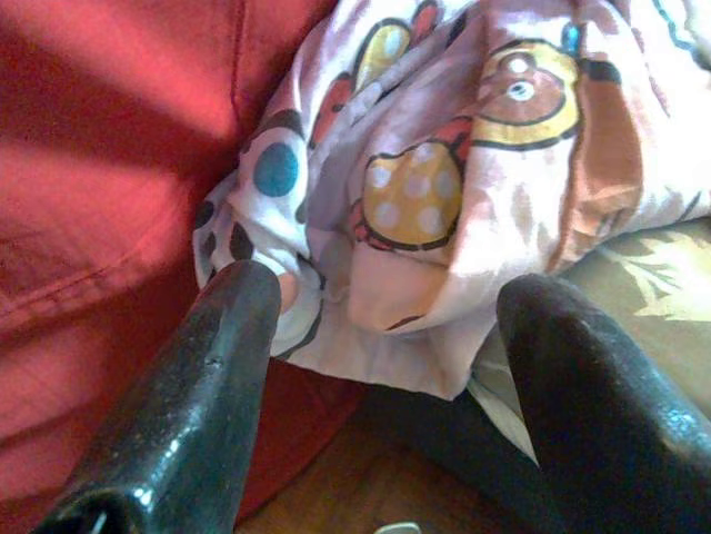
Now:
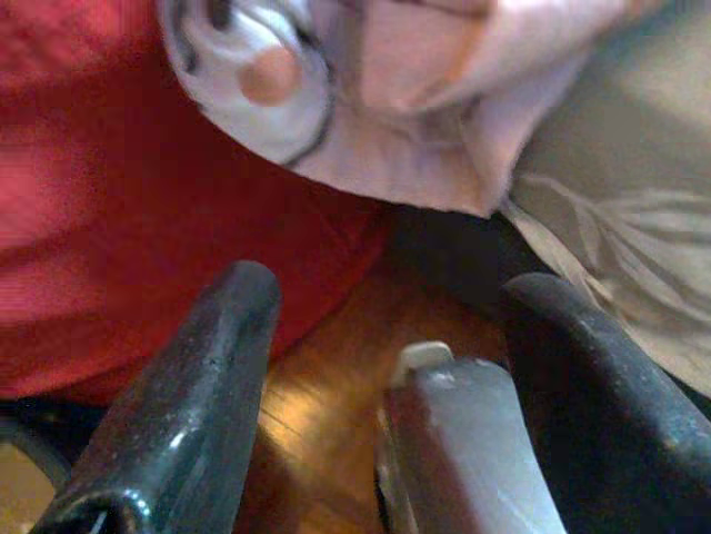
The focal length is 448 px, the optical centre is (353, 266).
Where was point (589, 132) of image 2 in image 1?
hidden
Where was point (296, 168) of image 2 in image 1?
[288, 358]
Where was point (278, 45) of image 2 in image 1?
[284, 273]
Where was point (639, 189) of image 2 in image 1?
hidden
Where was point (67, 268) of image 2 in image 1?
[69, 442]
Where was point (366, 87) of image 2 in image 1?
[350, 307]
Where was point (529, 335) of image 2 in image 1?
on the gripper
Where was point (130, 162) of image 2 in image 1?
[145, 349]
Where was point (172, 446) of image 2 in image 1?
on the gripper
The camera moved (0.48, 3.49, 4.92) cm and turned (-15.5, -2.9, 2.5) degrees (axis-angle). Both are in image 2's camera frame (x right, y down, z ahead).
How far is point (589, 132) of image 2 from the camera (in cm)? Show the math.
Same point in image 1: hidden, so can't triangulate
Estimated depth ≈ 23.7 cm
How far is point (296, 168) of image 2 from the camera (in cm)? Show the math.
Same point in image 1: (288, 358)
Lens distortion: small
Corrected for the turn = (288, 358) rotated by (15.5, 2.9, -2.5) degrees = (313, 238)
Parallax in y = 238 - 168 = 70 px
Pixels from centre = 238 - 266 = -28 px
Depth = (focal length × move down - pixels from centre × move ahead) / parallax = (448 × 3.49 - (-28) × 4.92) / 70 = (1563.52 - (-137.76)) / 70 = 1701.28 / 70 = 24.3 cm
